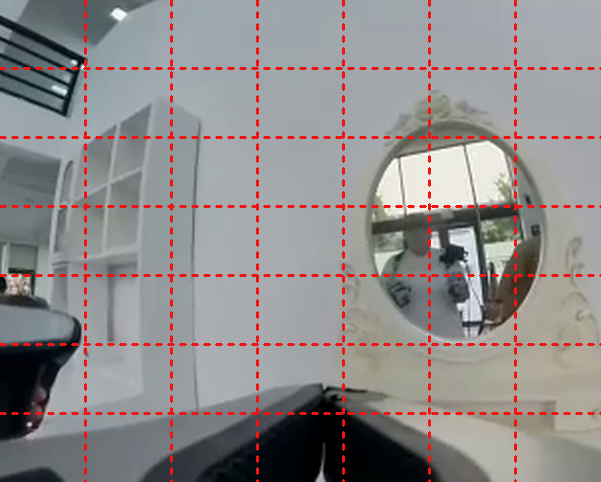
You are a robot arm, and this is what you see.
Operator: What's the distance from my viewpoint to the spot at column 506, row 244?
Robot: 25.7 inches
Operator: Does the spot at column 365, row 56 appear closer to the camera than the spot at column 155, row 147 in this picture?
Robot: yep
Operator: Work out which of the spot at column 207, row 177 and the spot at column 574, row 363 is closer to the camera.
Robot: the spot at column 574, row 363
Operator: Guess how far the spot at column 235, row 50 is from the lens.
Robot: 49.9 inches
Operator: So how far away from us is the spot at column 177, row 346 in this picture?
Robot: 43.2 inches
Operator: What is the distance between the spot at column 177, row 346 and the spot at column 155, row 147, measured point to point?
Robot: 30.7 inches
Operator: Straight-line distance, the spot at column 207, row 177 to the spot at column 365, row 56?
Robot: 30.7 inches
